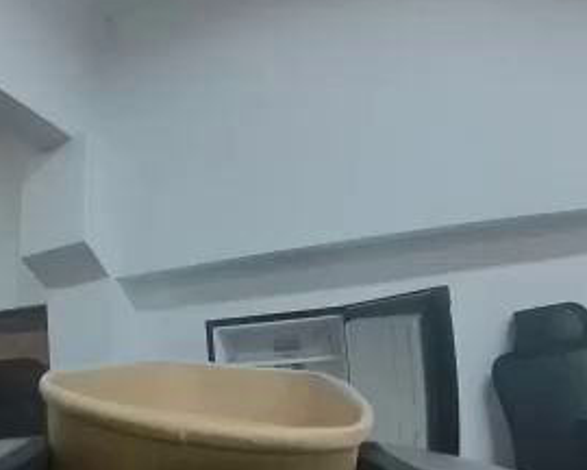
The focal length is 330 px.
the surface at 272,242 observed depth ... 4.0 feet.
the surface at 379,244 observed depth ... 4.3 feet.
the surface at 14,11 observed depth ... 3.1 feet.
